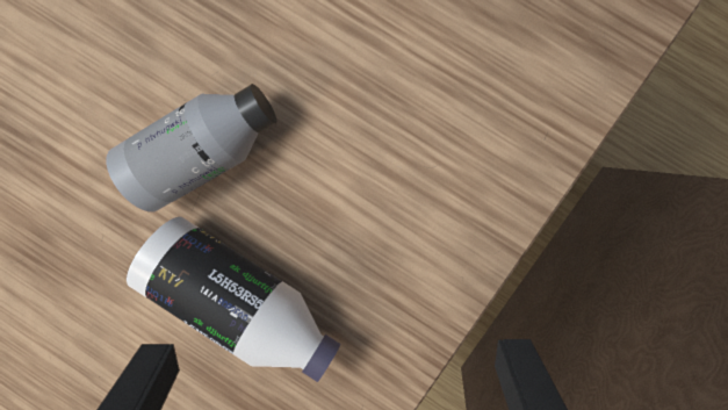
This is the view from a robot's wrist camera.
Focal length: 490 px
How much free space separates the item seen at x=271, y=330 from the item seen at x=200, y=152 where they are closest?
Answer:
1.1 centimeters
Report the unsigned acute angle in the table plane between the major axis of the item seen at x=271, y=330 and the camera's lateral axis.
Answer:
31 deg
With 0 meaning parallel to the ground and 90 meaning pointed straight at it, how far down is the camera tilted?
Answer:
80 deg
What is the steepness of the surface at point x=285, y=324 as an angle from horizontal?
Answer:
47 deg
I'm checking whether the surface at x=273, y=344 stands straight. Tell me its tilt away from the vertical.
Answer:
60 deg
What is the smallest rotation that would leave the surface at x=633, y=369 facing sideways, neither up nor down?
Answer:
0 deg
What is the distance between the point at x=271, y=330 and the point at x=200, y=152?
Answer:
12.3 centimeters
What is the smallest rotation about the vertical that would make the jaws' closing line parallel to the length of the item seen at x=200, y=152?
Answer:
28 deg
